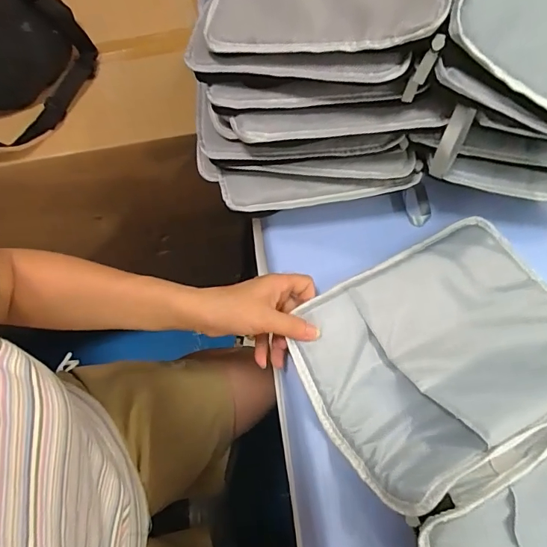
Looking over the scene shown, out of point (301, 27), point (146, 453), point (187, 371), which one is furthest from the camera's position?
point (187, 371)

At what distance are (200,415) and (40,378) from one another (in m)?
0.313

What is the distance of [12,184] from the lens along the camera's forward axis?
58.4 cm

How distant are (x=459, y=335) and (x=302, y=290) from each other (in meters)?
0.163

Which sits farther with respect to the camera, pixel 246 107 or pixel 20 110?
pixel 20 110

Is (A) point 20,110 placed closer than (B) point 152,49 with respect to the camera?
Yes

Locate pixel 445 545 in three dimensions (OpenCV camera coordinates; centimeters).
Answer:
(13.6, 21.6, 36.2)

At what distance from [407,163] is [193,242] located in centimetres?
46.6

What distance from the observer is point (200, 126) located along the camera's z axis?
0.480 metres

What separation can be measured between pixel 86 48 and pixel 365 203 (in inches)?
19.53

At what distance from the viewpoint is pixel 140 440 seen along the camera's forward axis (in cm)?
52.3

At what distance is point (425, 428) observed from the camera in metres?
0.405

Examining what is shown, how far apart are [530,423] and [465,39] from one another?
31.3cm

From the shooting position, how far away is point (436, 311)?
46.2cm

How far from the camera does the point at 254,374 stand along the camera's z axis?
628mm

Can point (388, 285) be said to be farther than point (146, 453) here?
No

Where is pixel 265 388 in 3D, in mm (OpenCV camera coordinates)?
(-12, 162, 626)

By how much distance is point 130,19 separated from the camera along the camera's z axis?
798 millimetres

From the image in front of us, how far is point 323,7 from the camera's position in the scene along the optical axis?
41.2 cm

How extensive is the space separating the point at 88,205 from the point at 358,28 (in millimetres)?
478

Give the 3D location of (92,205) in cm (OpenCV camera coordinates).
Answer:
(-28.8, -10.7, 68.2)

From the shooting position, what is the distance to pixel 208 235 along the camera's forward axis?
2.710ft

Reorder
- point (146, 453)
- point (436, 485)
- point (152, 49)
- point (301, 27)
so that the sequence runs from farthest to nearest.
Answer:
point (152, 49)
point (146, 453)
point (301, 27)
point (436, 485)
